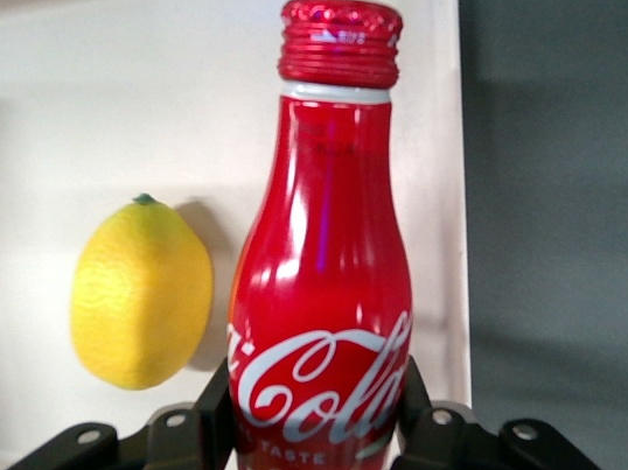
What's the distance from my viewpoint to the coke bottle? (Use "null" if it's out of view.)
100 mm

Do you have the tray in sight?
yes

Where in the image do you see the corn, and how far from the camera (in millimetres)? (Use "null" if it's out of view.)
null

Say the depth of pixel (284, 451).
115 mm

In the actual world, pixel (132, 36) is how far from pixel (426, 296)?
175 mm

